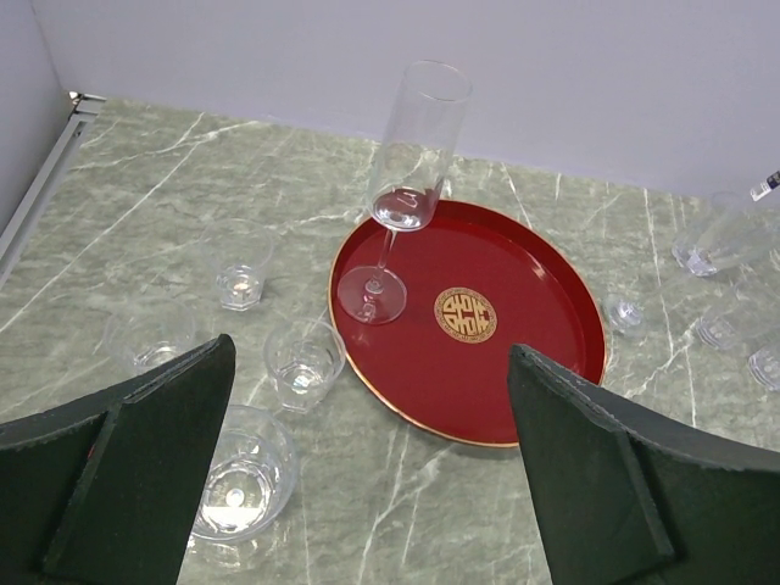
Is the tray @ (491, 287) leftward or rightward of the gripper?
right
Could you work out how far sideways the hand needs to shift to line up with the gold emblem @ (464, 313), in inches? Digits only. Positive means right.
+3.4
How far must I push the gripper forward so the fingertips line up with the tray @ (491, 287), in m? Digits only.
0.277
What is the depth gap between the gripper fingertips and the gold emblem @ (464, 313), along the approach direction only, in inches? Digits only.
9.2
